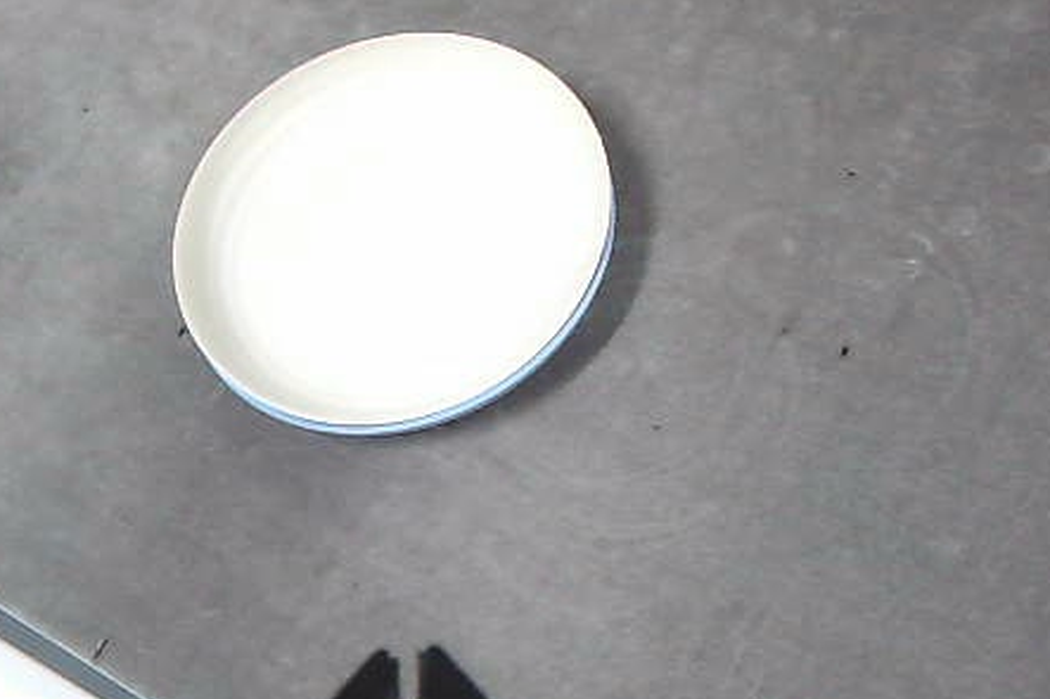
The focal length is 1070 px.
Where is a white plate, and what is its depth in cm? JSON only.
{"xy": [389, 223], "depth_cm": 50.6}
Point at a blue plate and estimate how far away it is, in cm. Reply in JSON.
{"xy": [574, 321], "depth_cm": 43.8}
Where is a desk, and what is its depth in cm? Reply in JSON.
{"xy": [811, 458], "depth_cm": 41.1}
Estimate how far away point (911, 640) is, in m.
0.374
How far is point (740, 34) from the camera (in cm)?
51.1
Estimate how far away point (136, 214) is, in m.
0.568
